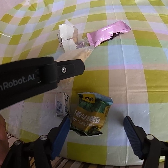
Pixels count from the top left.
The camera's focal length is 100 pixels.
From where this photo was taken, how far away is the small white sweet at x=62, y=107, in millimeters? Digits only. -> 121
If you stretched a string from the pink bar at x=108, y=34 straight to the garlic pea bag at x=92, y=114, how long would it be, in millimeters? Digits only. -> 143
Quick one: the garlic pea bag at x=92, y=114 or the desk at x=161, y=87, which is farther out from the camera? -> desk
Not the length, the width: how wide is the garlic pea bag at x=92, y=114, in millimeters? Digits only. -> 37
